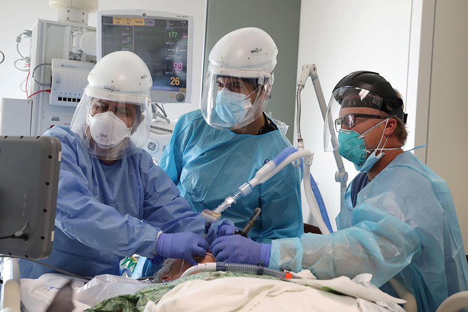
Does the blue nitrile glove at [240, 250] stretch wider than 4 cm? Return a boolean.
True
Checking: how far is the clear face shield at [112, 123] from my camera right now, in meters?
Estimated at 2.302 m.
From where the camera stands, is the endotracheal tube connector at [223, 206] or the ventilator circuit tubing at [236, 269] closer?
The ventilator circuit tubing is closest.
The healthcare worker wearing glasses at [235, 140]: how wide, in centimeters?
50.6 cm
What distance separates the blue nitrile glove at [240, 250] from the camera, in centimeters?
Looks like 212.3 cm.
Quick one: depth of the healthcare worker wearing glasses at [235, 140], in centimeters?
273.6 cm from the camera.
